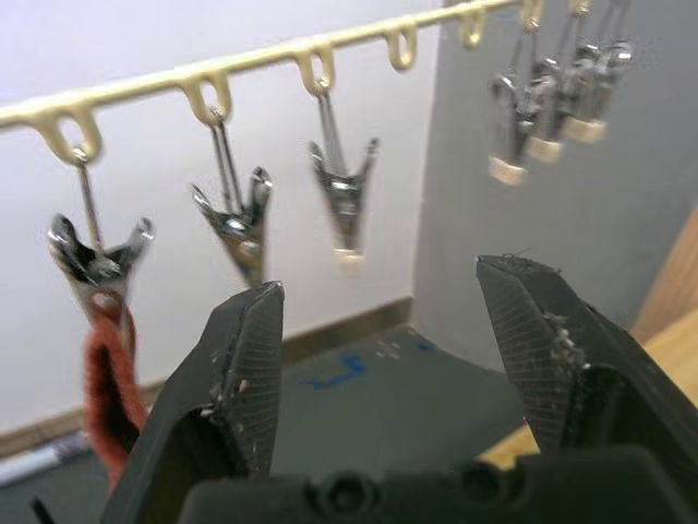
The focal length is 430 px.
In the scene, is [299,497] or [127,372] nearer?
[299,497]

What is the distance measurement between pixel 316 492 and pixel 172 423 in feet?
0.078

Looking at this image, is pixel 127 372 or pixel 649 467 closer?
pixel 649 467

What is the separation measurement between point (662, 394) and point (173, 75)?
159mm

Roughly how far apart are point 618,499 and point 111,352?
0.148 meters

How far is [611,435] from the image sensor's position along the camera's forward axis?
6.5 cm

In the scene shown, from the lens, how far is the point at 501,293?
91mm

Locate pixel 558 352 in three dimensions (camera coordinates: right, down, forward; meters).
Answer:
(0.033, 0.014, 0.067)

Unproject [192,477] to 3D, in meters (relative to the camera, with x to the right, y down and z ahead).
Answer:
(-0.024, 0.033, 0.064)

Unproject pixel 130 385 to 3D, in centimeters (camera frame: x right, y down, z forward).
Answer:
(-7.7, 4.4, 14.8)

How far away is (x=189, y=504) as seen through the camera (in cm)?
5.4

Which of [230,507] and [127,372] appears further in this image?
[127,372]

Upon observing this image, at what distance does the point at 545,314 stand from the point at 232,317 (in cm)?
5.7

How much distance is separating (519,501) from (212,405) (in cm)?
4.3

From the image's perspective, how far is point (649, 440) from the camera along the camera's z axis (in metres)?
0.060

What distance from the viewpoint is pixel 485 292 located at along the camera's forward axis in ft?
0.333

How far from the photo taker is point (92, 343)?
145mm

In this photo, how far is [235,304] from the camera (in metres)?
0.092

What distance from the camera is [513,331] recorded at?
0.274 feet

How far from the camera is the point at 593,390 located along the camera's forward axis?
6.5 cm

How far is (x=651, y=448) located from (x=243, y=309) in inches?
2.79
